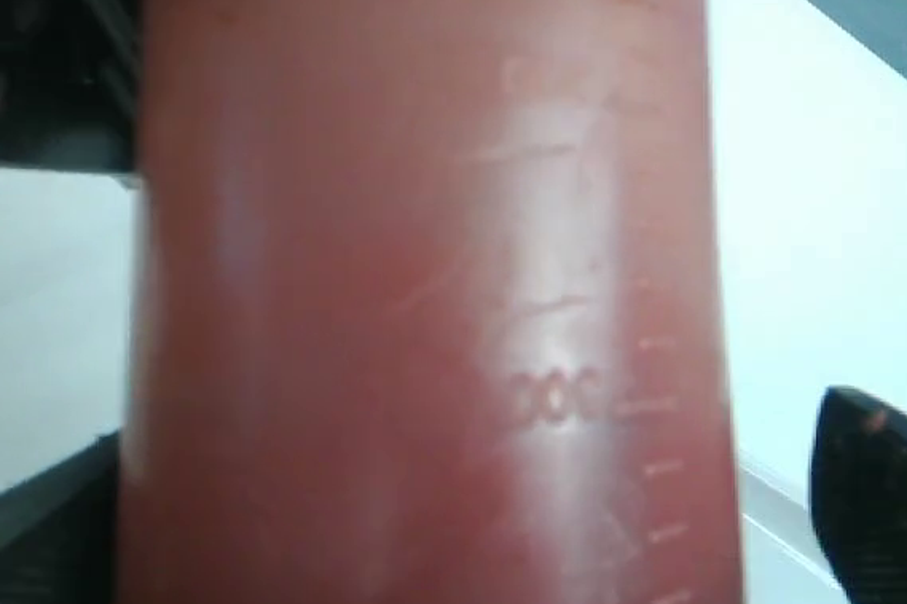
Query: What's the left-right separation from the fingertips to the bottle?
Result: left: 9 mm
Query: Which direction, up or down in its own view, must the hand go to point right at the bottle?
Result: up
